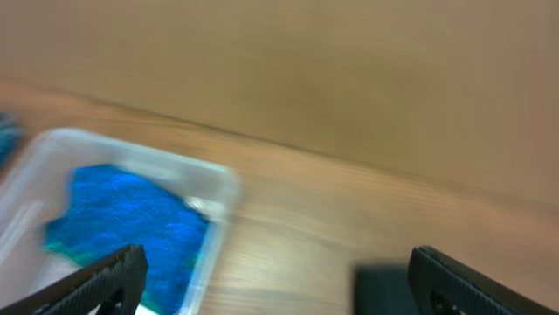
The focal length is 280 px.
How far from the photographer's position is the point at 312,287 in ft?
1.501

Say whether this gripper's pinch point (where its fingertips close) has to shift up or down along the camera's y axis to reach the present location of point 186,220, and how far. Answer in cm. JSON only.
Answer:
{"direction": "down", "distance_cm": 6.3}

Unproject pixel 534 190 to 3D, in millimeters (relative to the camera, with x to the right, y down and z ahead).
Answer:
(480, 63, 522)

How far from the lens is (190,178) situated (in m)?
0.434

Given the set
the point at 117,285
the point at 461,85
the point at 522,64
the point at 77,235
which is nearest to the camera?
the point at 117,285

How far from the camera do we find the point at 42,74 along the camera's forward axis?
0.555 metres

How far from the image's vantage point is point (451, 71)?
358mm

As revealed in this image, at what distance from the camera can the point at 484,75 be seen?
0.353m

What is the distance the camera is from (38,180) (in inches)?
15.29

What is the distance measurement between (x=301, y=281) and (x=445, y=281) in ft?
1.384

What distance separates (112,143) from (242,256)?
0.870 ft

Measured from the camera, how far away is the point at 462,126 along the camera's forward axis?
1.420 feet

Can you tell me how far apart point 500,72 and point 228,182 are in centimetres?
37.3

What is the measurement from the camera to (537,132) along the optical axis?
1.350ft

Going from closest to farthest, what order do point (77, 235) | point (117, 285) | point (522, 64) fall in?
point (117, 285) < point (522, 64) < point (77, 235)

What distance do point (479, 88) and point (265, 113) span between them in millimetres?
317

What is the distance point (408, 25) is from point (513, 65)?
0.451 ft

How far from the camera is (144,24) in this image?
39.8cm

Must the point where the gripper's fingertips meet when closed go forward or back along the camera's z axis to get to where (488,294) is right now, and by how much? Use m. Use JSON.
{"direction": "back", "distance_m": 0.034}

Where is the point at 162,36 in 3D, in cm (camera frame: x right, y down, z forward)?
(-16.5, -17.4, 40.8)

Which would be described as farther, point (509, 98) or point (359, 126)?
point (359, 126)

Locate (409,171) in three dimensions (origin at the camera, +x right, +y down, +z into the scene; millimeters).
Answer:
(262, 31, 560)

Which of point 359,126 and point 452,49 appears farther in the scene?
point 359,126

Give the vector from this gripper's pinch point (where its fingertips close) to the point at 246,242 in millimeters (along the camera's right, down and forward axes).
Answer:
(-51, 112, 386)

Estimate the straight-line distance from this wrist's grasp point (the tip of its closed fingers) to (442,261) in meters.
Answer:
0.049

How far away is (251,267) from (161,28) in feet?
1.273

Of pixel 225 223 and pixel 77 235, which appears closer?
pixel 77 235
